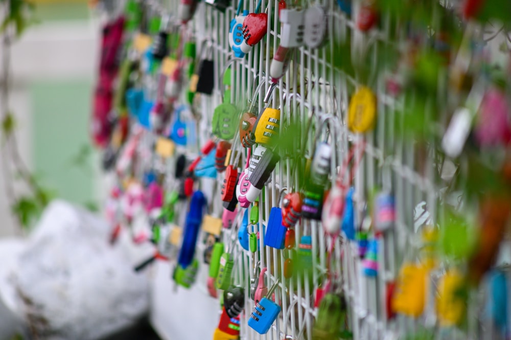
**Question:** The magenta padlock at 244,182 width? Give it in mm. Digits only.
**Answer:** 23

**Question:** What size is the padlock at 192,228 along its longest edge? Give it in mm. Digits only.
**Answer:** 89

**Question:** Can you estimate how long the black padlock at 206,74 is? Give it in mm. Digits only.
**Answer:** 52

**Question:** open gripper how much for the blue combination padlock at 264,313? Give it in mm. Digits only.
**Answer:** 23

